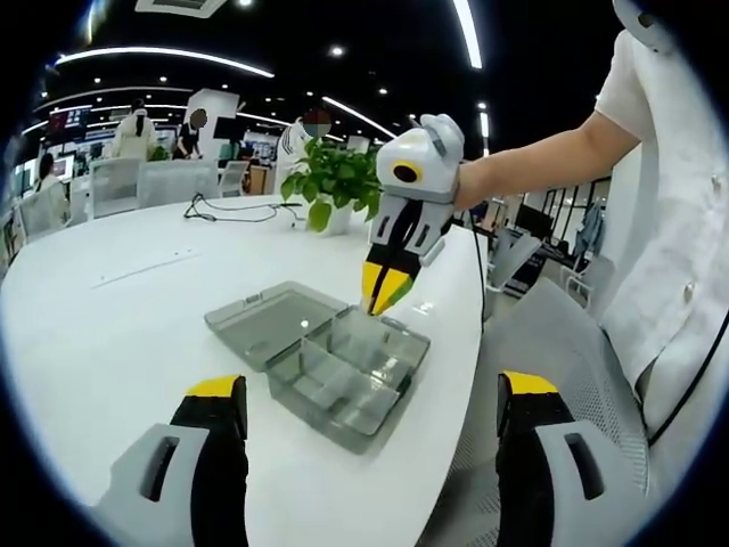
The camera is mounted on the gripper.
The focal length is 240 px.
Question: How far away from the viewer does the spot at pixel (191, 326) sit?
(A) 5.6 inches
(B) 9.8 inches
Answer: (B)

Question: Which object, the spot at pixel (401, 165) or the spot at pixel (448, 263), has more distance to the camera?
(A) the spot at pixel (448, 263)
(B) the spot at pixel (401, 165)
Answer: (A)

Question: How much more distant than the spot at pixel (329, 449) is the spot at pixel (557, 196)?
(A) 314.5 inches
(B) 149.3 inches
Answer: (B)

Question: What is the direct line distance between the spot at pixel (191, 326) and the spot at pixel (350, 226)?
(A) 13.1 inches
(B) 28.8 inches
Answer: (B)

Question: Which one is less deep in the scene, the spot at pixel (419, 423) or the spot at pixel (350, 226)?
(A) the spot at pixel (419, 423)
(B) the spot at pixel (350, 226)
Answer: (A)

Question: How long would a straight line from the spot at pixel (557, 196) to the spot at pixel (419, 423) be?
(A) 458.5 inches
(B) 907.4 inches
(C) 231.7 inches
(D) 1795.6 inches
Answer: (C)

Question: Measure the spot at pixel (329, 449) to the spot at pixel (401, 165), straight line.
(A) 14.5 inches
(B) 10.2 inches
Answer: (B)

